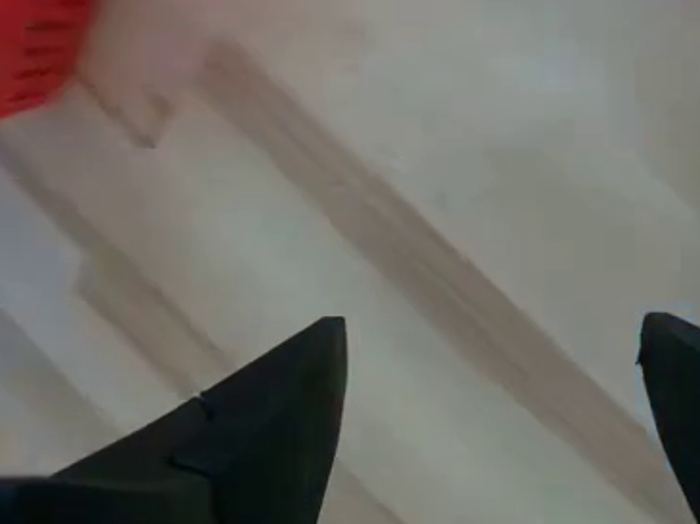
Which of these two is further from the camera: the point at (182, 439), the point at (33, 429)? -> the point at (33, 429)
Would the point at (69, 199) be farther from the viewpoint than the point at (475, 189)? Yes or no? -> yes
For this image, is the point at (452, 225) less than 9cm away from the camera? Yes or no? -> no
Of the point at (512, 479) and the point at (683, 0), which has the smaller depth? -> The point at (683, 0) is nearer.
need distance the point at (33, 429) to the point at (69, 199)
Roughly is fine. -> Somewhere around 10cm.
